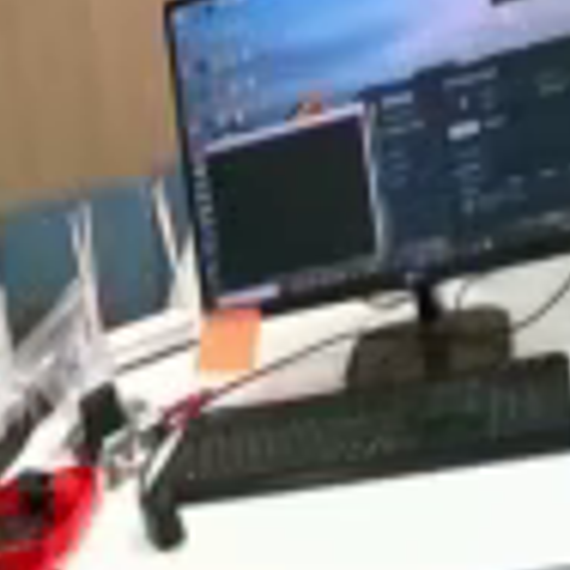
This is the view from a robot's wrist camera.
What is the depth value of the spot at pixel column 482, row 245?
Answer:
981 mm
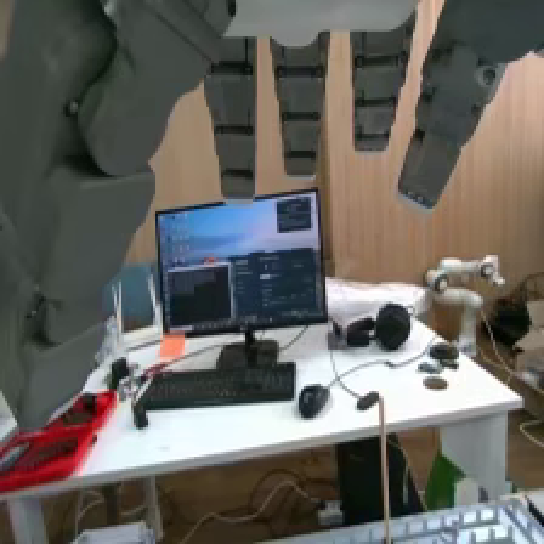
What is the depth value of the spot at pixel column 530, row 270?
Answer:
2928 mm
